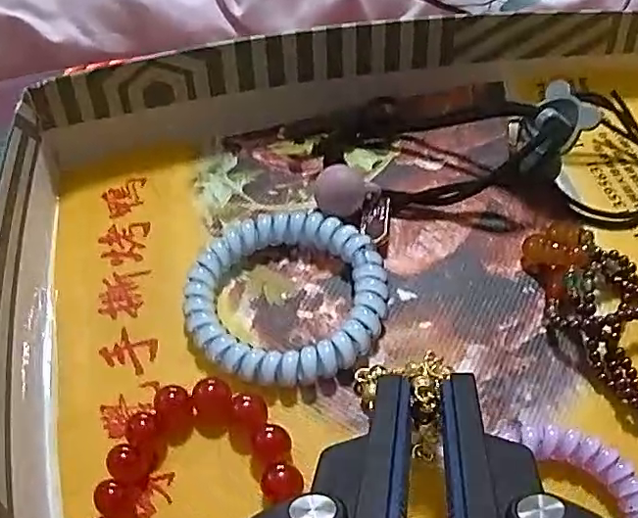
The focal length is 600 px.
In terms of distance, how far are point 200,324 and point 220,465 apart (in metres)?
0.036

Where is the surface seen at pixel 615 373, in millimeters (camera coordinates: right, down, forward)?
(76, 31, 142)

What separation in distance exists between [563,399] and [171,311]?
108 mm

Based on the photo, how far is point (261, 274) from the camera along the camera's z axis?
0.558 feet

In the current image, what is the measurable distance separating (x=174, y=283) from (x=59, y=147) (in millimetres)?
71

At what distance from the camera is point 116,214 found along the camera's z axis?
0.616ft

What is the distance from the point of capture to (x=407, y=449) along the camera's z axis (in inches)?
3.83

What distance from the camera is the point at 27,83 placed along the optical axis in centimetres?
23.9

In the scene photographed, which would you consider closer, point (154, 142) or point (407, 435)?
point (407, 435)

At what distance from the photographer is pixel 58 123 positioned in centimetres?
18.9

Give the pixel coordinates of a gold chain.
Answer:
(429, 373)

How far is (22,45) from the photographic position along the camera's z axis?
1.258ft

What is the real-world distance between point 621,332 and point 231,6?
34.3 cm

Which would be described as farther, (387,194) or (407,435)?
(387,194)

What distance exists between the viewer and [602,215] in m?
0.174

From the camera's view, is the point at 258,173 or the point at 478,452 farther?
the point at 258,173

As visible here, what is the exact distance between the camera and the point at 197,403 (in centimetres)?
14.3

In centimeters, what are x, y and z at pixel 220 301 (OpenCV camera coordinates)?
(-2.7, 1.2, 16.5)
